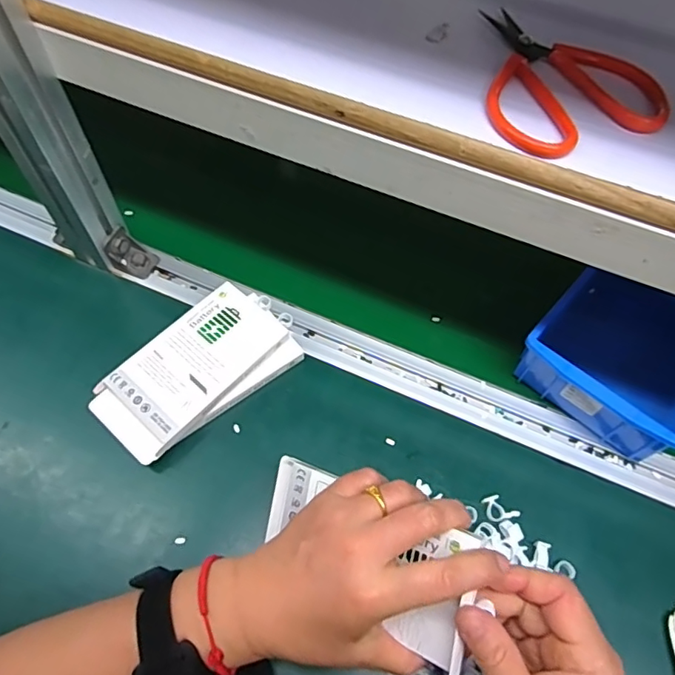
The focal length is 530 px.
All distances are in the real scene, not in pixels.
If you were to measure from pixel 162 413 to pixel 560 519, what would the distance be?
1.035 ft

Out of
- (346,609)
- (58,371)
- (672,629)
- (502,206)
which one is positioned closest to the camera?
(346,609)

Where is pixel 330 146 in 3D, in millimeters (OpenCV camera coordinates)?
(-4, -118, 329)

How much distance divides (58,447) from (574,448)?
419 mm

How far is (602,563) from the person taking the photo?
394 millimetres

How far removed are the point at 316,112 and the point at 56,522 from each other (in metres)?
0.339

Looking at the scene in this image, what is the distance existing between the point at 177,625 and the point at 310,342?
0.247m

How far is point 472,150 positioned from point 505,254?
0.477 metres

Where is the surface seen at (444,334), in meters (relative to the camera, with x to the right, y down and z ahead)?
(0.160, -0.005, 0.796)

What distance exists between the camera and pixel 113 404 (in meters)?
0.417

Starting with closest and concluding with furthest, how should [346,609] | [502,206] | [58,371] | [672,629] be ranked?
[346,609] → [502,206] → [672,629] → [58,371]

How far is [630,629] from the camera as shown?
1.221 ft

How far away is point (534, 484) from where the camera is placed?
0.417 m

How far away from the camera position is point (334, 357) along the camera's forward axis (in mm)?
467

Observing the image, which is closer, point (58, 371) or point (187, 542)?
point (187, 542)

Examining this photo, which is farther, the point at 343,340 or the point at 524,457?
the point at 343,340

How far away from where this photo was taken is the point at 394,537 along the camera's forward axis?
0.916 feet

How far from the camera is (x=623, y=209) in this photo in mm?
274

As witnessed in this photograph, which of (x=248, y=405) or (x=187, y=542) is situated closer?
(x=187, y=542)

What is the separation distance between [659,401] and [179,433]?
404mm

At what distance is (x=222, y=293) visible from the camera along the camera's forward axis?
0.464 meters

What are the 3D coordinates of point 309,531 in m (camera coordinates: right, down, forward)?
(-0.015, 0.108, 0.296)

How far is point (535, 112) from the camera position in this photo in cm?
29.5
